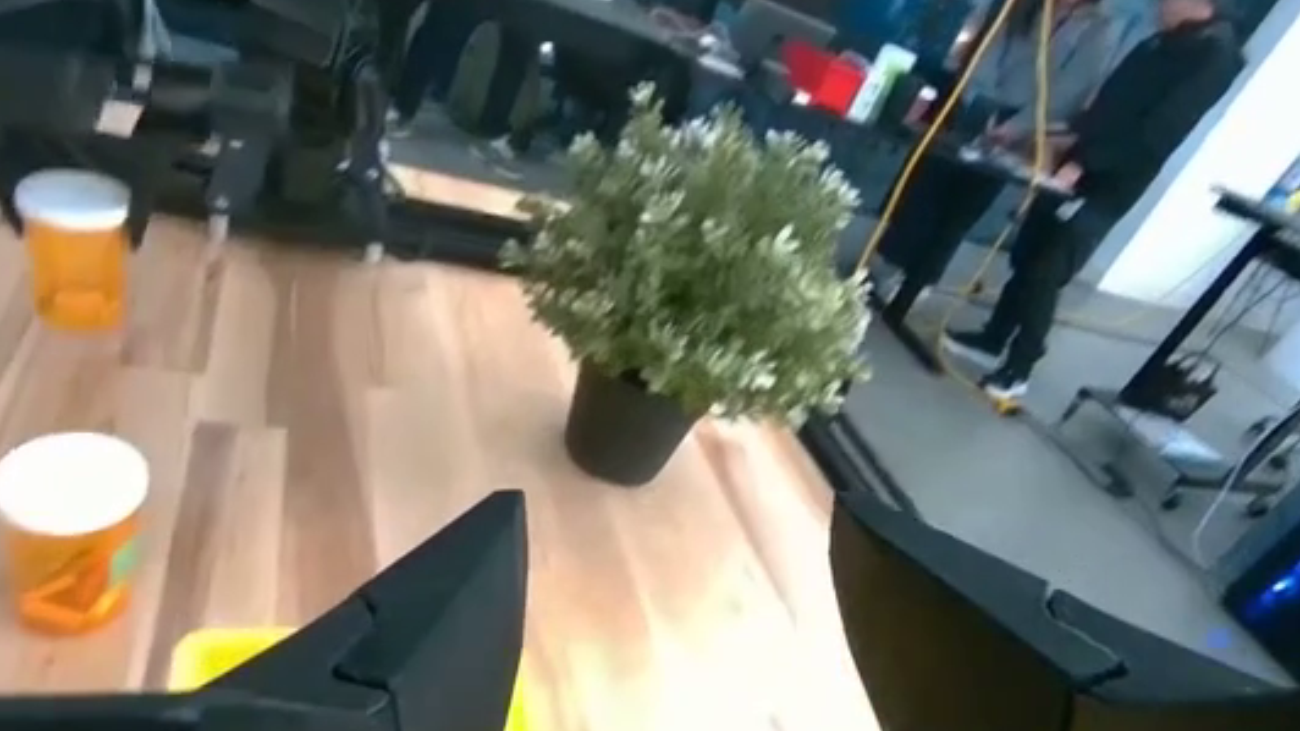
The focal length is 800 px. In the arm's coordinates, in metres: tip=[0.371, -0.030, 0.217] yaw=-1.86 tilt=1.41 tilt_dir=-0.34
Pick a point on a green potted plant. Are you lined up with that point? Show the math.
Green potted plant: pixel (690, 297)
Where the gripper would land if lowered straight down: below the image
Gap right in the image ≈ 0.051 m
Gap up in the image ≈ 0.276 m
Image right, in the arm's axes = (cos(yaw), sin(yaw)) = (cos(-1.86), sin(-1.86)) = (-0.285, -0.958)
Image up, in the arm's axes = (-sin(yaw), cos(yaw)) = (0.958, -0.285)
Move = gap right × image right + gap up × image up = 0.051 × (-0.285, -0.958) + 0.276 × (0.958, -0.285) = (0.250, -0.128) m
New position = tip + move = (0.371, -0.030) + (0.250, -0.128) = (0.621, -0.158) m
Length of the move = √(0.250² + (-0.128)²) = 0.281 m
Lined up (within 0.02 m)? 0.281 ≥ 0.02, so no
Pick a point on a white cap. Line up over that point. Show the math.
White cap: pixel (72, 480)
Where the gripper would land if lowered straight down: below the image
Gap right in the image ≈ -0.164 m
Gap up in the image ≈ 0.136 m
Image right, in the arm's axes = (cos(yaw), sin(yaw)) = (cos(-1.86), sin(-1.86)) = (-0.285, -0.958)
Image up, in the arm's axes = (-sin(yaw), cos(yaw)) = (0.958, -0.285)
Move = gap right × image right + gap up × image up = -0.164 × (-0.285, -0.958) + 0.136 × (0.958, -0.285) = (0.177, 0.118) m
New position = tip + move = (0.371, -0.030) + (0.177, 0.118) = (0.548, 0.088) m
Length of the move = √(0.177² + 0.118²) = 0.213 m
Lined up before the move (within 0.02 m)? 0.213 ≥ 0.02, so no
